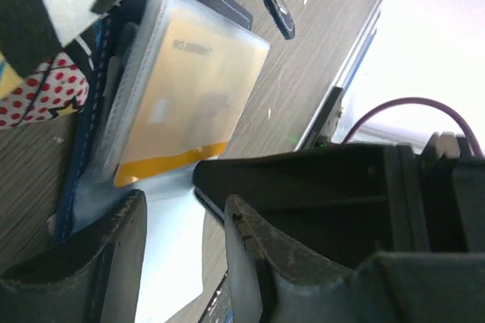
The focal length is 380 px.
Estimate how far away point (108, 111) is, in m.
0.118
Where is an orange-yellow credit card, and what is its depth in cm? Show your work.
Location: (190, 96)
Endpoints: (149, 176), (222, 17)
Apparent size = sqrt((222 - 149)**2 + (176 - 17)**2) = 175 px
Physical size ~ 6.3 cm
Distance from the camera = focal length * physical size / apparent size = 380 * 6.3 / 175 = 13.7 cm
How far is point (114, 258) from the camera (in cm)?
8.8
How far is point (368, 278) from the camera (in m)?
0.037
